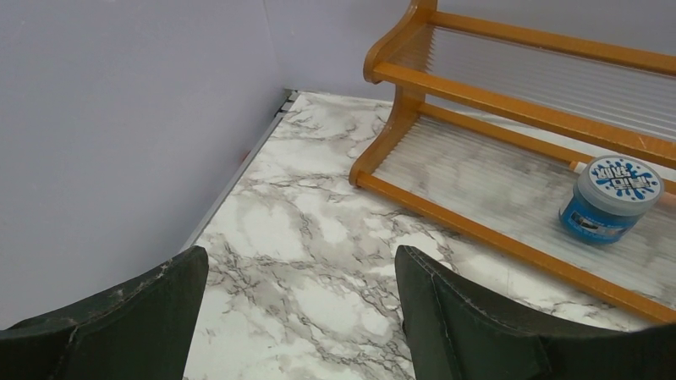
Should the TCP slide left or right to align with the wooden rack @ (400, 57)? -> Right, that's it.
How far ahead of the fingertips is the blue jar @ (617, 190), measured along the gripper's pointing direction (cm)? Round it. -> 15 cm or so.
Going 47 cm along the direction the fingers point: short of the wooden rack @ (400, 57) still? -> No
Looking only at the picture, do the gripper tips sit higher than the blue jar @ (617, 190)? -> No.
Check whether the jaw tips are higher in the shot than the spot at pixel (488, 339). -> Yes.
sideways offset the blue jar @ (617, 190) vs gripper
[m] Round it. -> About 0.29 m right, I think.
